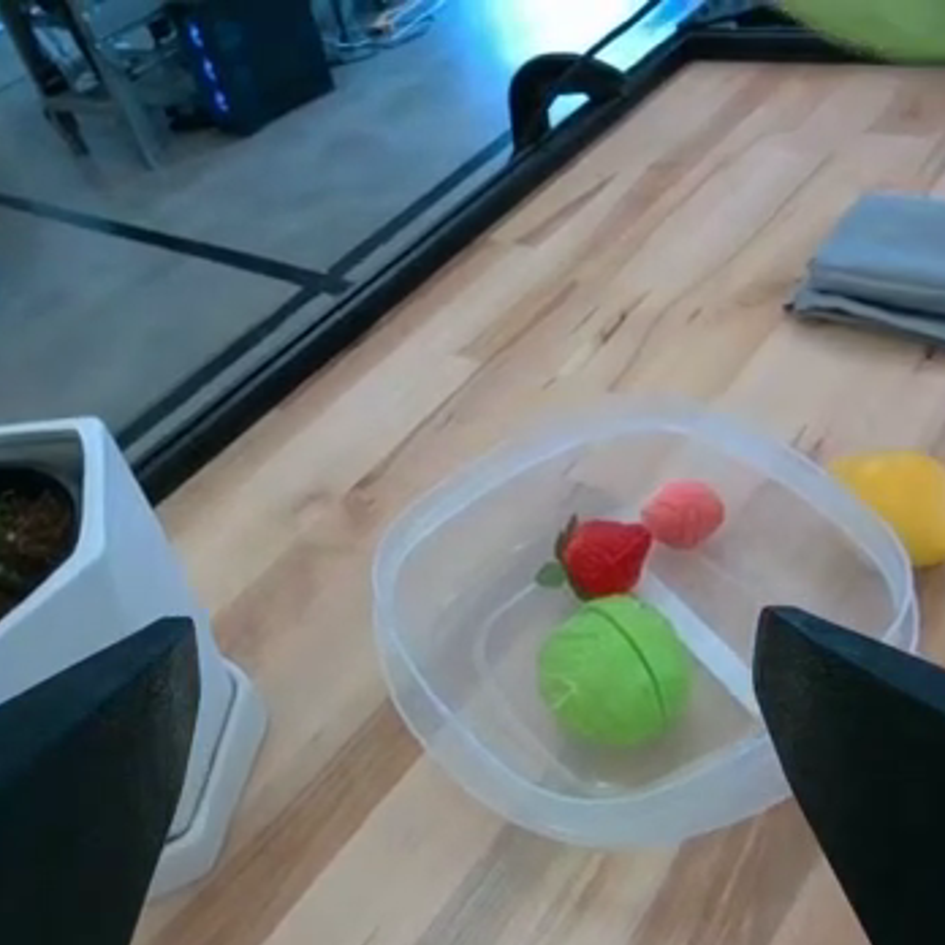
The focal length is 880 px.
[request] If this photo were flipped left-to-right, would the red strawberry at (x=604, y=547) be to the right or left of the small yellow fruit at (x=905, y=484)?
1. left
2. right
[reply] 2.
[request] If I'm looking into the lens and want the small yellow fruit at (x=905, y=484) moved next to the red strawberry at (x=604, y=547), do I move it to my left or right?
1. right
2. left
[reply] 1.
